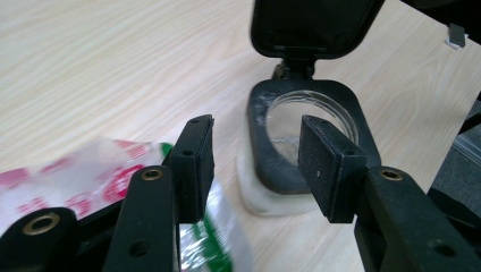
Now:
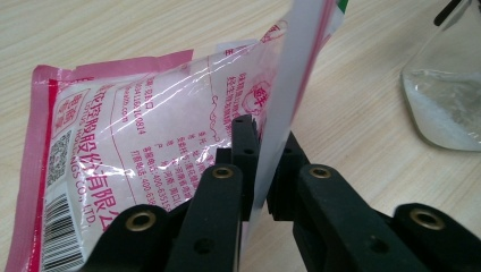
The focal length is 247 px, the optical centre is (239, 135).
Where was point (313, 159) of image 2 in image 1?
hidden
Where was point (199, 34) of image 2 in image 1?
[62, 122]
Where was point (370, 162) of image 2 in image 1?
hidden
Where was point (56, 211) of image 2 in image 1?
out of view
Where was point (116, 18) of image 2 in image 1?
out of view
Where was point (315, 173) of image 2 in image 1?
on the gripper
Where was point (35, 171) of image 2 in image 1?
out of view
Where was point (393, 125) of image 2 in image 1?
[227, 195]
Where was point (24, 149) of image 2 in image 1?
out of view
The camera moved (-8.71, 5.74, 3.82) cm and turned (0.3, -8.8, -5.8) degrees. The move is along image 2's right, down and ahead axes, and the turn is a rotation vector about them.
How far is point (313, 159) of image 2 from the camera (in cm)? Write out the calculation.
In image 1: hidden, so can't triangulate
Depth by eye ≈ 15.0 cm
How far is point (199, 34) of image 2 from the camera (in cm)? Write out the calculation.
In image 1: (62, 122)
Lens distortion: small
Without the rotation = (62, 122) rotated by (-0.3, 8.8, 5.8) degrees = (116, 110)
Shift in x = 116 − 199 = -83 px
Pixels from centre = 116 − 239 = -123 px
Depth = (focal length × move right − pixels from centre × move ahead) ÷ shift = (247 × (-8.71) − (-123) × 3.82) ÷ (-83) = (-2151.37 − (-469.86)) ÷ (-83) = -1681.51 ÷ (-83) = 20.3 cm
